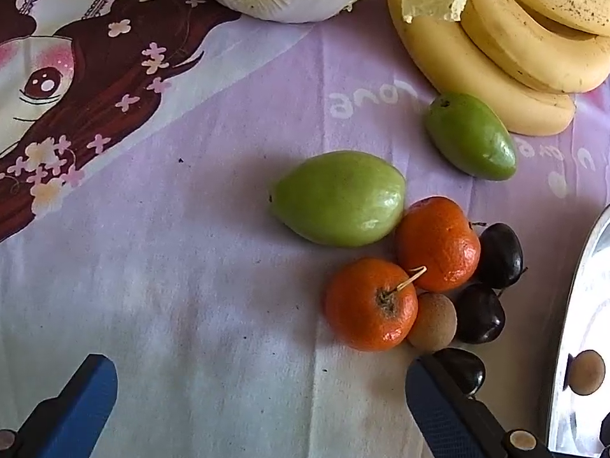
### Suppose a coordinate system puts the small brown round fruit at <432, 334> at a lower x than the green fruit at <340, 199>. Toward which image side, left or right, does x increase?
left

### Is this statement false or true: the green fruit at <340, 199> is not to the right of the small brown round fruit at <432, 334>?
true

